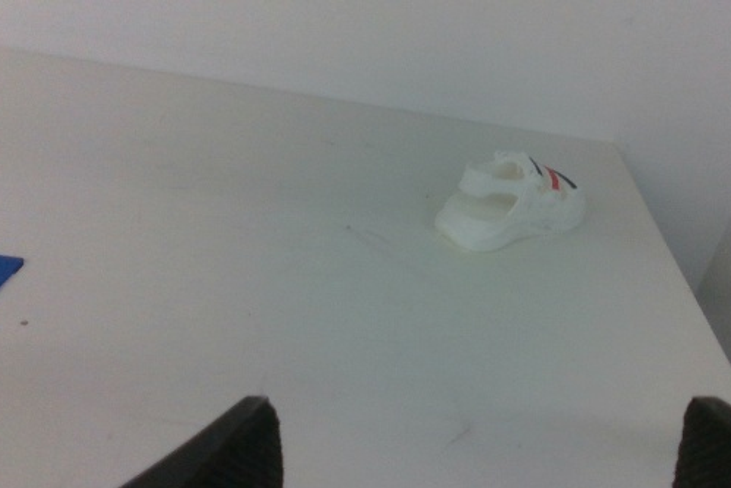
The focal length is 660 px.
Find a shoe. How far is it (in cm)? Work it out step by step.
Location: (510, 204)
Edge pixels: (435, 217), (574, 180)
Span in the image = √((574 - 435)² + (217 - 180)²) = 144 px
Physical span ≈ 11.1 cm
Distance = focal length × physical span / span in the image = 660 × 11.1 / 144 = 50.9 cm
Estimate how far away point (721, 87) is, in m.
0.632
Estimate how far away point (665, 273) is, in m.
0.471
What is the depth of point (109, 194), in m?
0.435
